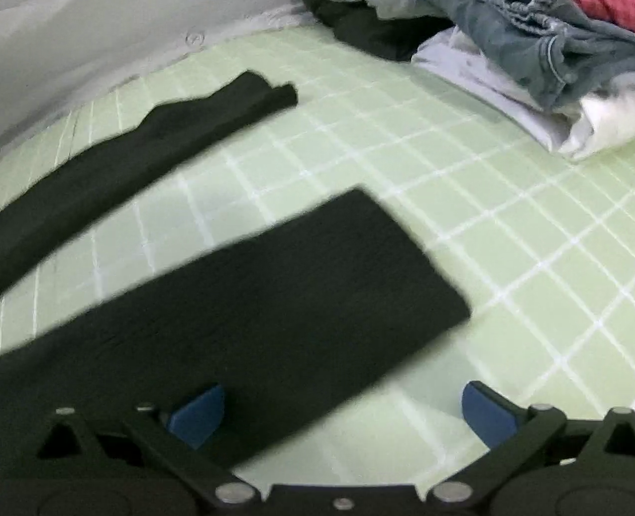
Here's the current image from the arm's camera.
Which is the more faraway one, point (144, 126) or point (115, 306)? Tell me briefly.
My answer is point (144, 126).

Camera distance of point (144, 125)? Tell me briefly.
31.5 cm or so.

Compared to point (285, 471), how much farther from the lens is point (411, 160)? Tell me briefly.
Around 12.1 cm, I think.

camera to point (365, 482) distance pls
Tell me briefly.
Close to 12.6 cm.

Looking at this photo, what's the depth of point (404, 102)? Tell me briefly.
Looks like 31.0 cm.

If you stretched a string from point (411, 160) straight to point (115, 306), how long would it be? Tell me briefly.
Just about 21.1 cm.

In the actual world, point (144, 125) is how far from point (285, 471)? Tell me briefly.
Estimated: 32.0 cm.

